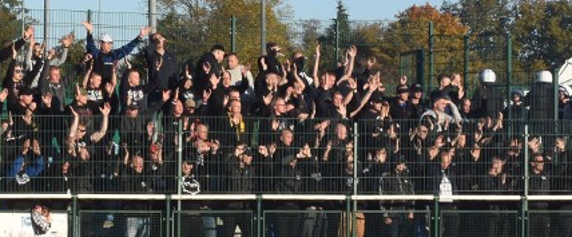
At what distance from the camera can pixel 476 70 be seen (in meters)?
31.1

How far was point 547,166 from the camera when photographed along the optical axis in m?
24.2

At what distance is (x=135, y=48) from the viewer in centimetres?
2512

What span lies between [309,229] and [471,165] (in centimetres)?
258

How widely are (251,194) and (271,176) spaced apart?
15.4 inches

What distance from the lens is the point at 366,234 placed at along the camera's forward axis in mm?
23495

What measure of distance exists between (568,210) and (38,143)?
7.81 m

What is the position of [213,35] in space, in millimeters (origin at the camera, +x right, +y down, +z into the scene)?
(-1249, -1421, 28430)

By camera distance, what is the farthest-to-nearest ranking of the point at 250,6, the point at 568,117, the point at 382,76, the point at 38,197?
1. the point at 250,6
2. the point at 382,76
3. the point at 568,117
4. the point at 38,197

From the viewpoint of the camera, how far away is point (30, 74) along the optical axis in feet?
76.8

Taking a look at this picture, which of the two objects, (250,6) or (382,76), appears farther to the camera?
(250,6)

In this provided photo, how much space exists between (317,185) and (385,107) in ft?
5.87

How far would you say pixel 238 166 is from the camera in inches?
893

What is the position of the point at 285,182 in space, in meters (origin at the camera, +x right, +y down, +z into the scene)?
(-0.01, 0.89, 23.03)

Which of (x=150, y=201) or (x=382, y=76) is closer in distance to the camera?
(x=150, y=201)

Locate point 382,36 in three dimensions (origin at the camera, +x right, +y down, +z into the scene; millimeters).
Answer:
(1876, -1579, 32011)

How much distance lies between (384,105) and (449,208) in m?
1.81

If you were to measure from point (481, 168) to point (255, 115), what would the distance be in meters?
3.38

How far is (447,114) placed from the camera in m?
24.7

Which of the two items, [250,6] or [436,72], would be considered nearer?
[436,72]

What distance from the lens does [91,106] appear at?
2251 cm

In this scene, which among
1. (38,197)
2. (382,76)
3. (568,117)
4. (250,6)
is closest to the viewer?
(38,197)

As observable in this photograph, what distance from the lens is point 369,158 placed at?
76.8 ft
